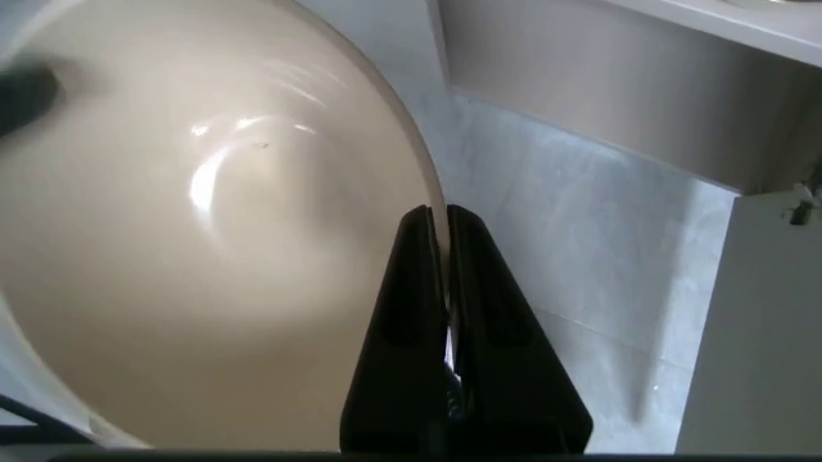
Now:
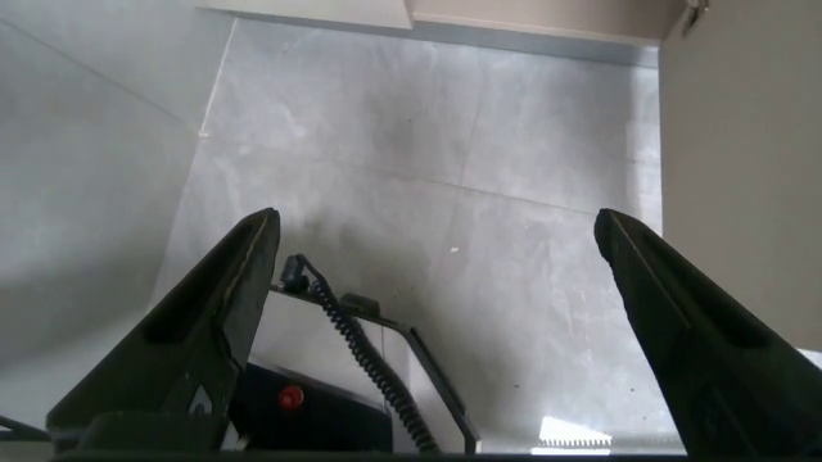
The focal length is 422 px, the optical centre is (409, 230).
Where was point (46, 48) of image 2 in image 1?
out of view
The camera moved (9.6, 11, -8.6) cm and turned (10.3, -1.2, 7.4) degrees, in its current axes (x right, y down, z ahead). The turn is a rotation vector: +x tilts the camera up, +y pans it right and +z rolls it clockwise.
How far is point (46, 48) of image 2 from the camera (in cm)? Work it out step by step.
In image 1: out of view, so can't triangulate
Estimated depth ≈ 59.8 cm
